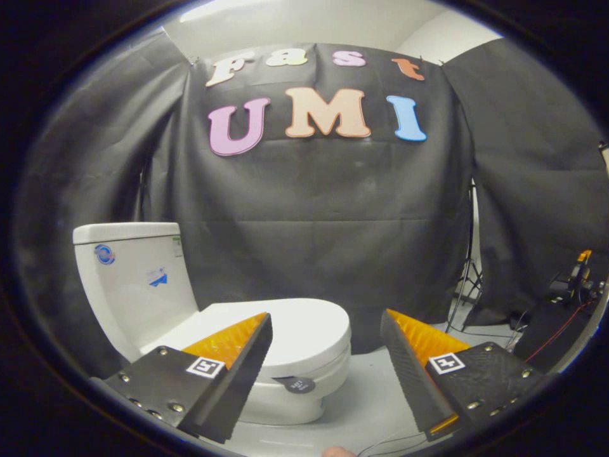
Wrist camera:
Q1. How far apart are the spot at pixel (282, 249) and the spot at pixel (165, 189) in real space, point to point? Roughly is fine.
A1. Approx. 563 mm

Q2. For this image, determine the depth of the spot at pixel (354, 186). Roughly is fine.
A2. Approx. 780 mm

Q3. Which one is farther, camera-wise: the spot at pixel (440, 212) or the light stand at (470, 279)?
A3. The light stand at (470, 279)

Q4. Could you estimate how far the spot at pixel (165, 189) is from the camera? Roughly is fine.
A4. Approx. 697 mm

Q5. I'm wondering how far the spot at pixel (495, 233) is from the light stand at (470, 279). Roughly is fine.
A5. Approx. 359 mm

Q6. What is the distance between the camera and the spot at pixel (415, 231)? Roughly is fine.
A6. Approx. 764 mm

